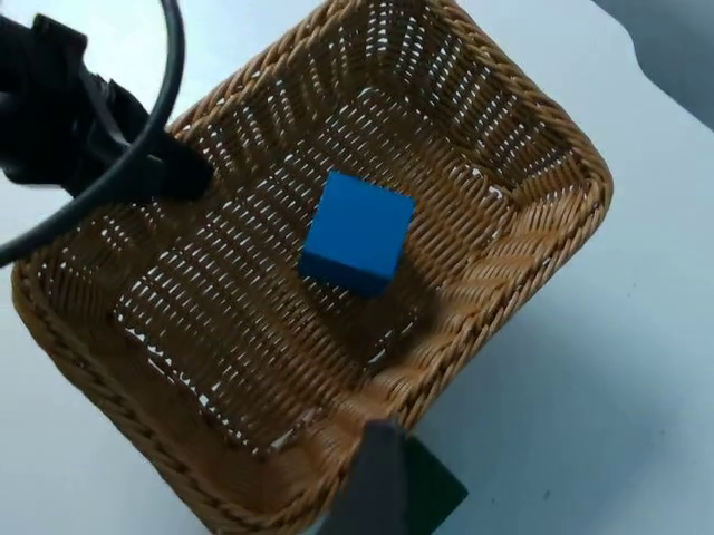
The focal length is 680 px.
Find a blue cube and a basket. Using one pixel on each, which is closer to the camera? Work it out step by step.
Blue cube: pixel (360, 223), depth ≈ 34.5 cm
Basket: pixel (243, 372), depth ≈ 42.5 cm
Compare the depths: 34.5 < 42.5
Closer to the camera: blue cube
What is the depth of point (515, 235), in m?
0.42
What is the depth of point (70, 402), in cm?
47.4
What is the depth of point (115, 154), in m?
0.27
